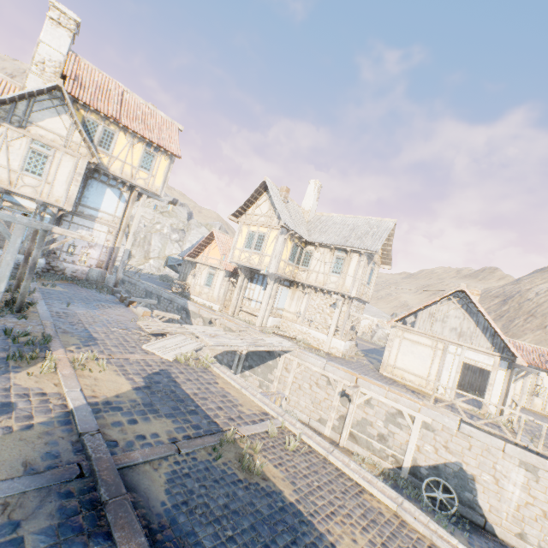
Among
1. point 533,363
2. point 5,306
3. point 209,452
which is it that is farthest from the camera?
point 533,363

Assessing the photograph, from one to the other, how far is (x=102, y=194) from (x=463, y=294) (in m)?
22.0

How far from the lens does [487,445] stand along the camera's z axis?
1063 cm

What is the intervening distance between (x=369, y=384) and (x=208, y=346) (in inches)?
314

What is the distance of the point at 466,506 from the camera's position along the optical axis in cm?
1062

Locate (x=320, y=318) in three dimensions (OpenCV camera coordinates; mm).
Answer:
(3273, 3153, 19219)

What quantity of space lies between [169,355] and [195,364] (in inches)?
33.7

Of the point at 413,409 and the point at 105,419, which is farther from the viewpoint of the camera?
the point at 413,409

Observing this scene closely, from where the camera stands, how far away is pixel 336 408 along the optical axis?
13.8m

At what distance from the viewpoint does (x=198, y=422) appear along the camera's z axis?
5688 mm

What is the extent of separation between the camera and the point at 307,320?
19.7 metres

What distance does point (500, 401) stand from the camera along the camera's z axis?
13.3 meters

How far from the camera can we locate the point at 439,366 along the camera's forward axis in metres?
14.9

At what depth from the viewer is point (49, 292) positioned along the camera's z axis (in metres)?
12.5

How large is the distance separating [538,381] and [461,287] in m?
12.2

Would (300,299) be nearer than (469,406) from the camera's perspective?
No

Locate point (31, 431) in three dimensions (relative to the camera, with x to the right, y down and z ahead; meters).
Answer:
(-3.69, 2.39, 4.16)

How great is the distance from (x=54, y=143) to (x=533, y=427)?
29.0 meters

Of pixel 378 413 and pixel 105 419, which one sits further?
pixel 378 413

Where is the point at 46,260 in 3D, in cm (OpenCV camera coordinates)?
(-1304, -76, 1572)

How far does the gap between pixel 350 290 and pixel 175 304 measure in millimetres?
13679

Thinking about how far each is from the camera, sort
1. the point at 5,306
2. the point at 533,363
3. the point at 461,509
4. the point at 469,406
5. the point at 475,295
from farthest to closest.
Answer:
the point at 533,363
the point at 475,295
the point at 469,406
the point at 461,509
the point at 5,306

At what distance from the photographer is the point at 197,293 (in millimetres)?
23891
